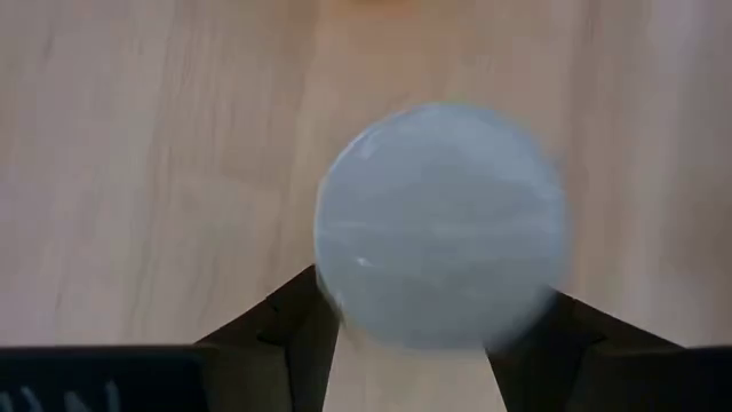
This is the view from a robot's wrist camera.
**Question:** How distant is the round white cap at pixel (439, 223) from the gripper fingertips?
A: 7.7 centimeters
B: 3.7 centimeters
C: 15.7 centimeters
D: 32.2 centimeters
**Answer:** B

